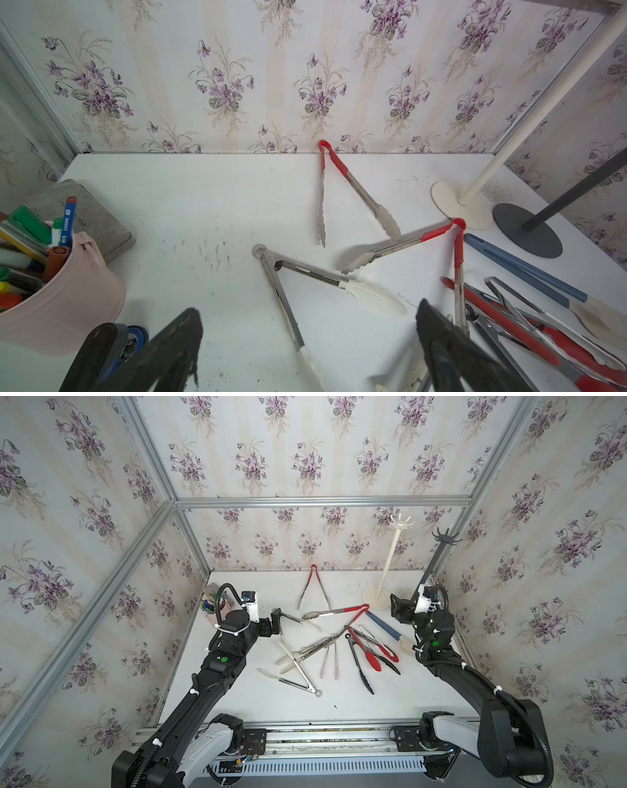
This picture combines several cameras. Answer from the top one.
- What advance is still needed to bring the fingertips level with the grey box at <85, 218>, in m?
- 0.210 meters.
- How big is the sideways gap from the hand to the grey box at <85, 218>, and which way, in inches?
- Left 12.9 inches.
